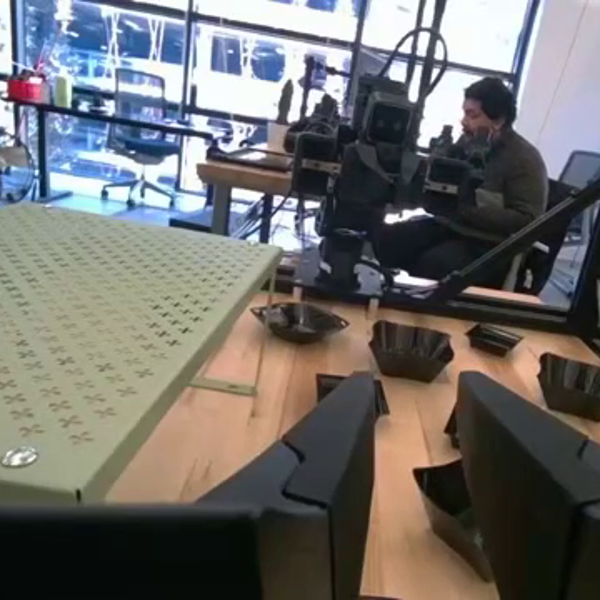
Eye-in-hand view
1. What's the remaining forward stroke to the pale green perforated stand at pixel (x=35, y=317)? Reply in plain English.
Along the gripper's pointing direction, the pale green perforated stand lies ahead of the fingertips by 5.2 inches.
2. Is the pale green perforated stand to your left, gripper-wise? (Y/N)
Y.
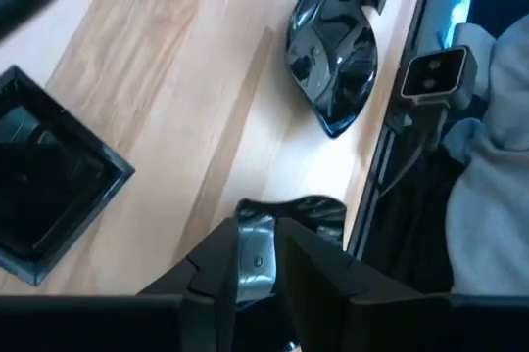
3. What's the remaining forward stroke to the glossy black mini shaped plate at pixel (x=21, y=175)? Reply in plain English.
Along the gripper's pointing direction, the glossy black mini shaped plate at pixel (x=21, y=175) lies ahead of the fingertips by 1.0 inches.
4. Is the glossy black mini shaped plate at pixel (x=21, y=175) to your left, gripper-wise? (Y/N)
Y.
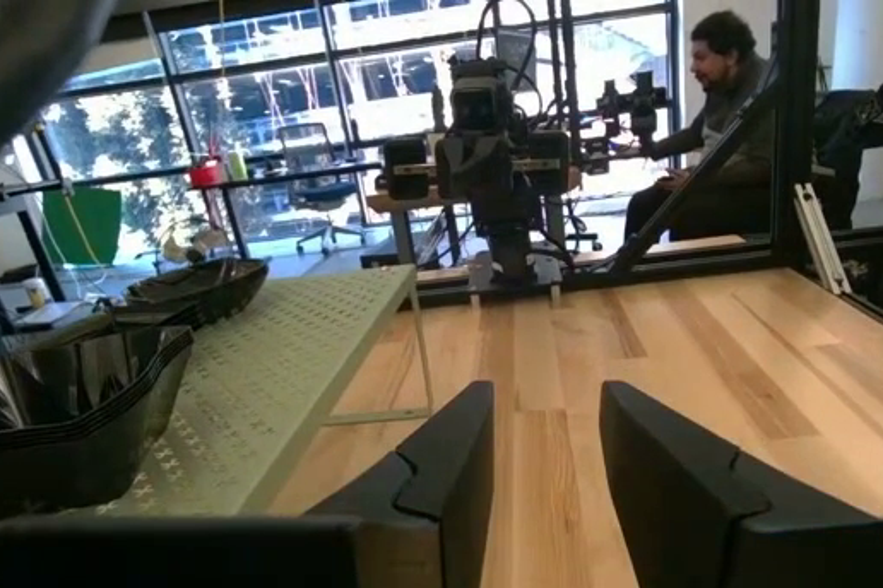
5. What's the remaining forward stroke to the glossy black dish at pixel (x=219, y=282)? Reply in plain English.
Along the gripper's pointing direction, the glossy black dish at pixel (x=219, y=282) lies ahead of the fingertips by 9.9 inches.
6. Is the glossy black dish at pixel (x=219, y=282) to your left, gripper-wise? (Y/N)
Y.
